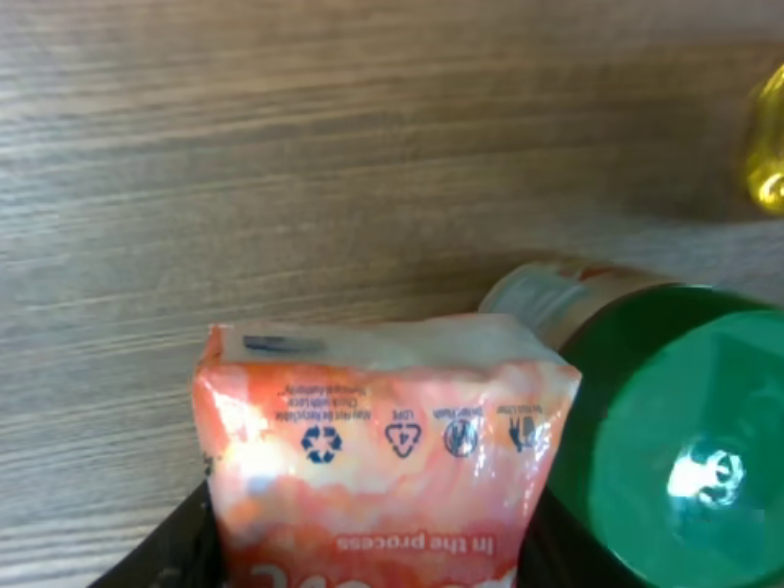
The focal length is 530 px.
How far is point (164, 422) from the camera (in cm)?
17.8
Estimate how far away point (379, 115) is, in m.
0.167
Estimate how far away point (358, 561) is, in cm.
6.6
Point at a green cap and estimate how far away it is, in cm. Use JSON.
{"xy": [711, 467], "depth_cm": 10.8}
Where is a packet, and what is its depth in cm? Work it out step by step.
Pixel: (378, 425)
Opposite edges: (204, 451), (554, 451)
Span in the image = 554 - 204 = 350 px
True span ~ 4.3 cm
Depth = focal length * true span / span in the image = 530 * 4.3 / 350 = 6.5 cm
